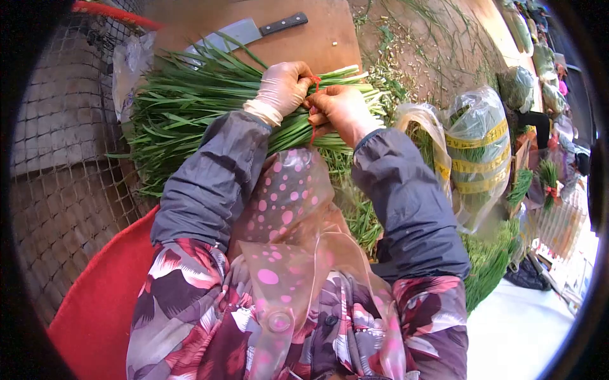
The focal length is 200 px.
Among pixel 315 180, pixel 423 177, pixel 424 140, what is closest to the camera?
pixel 423 177

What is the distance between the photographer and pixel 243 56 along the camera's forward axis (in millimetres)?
301

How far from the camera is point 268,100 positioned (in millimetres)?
231

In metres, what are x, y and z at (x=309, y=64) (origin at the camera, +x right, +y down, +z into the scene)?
(0.005, -0.249, 0.332)

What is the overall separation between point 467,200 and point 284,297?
0.999 m

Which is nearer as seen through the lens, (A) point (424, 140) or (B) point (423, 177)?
(B) point (423, 177)

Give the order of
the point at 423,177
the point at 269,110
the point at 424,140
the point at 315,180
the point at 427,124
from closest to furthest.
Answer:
the point at 423,177, the point at 269,110, the point at 315,180, the point at 427,124, the point at 424,140

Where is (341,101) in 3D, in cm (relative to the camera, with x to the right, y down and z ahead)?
(4.5, -11.4, 23.1)

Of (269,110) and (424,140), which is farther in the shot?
(424,140)

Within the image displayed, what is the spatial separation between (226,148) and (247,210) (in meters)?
0.143

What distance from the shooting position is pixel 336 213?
0.548m

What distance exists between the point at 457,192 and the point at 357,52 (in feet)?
2.851

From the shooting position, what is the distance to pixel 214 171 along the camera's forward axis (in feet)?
0.681

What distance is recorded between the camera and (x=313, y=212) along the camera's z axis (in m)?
0.336

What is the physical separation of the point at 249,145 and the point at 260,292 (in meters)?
0.166

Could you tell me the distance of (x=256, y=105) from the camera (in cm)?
22.9

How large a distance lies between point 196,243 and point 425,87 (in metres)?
0.952

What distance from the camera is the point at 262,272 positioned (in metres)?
0.192

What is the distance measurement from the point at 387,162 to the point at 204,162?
0.205m

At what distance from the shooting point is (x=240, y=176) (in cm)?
23.0

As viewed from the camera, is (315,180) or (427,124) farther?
(427,124)

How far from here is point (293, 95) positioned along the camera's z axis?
9.44 inches

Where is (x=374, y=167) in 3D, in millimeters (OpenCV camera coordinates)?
(72, -24, 201)
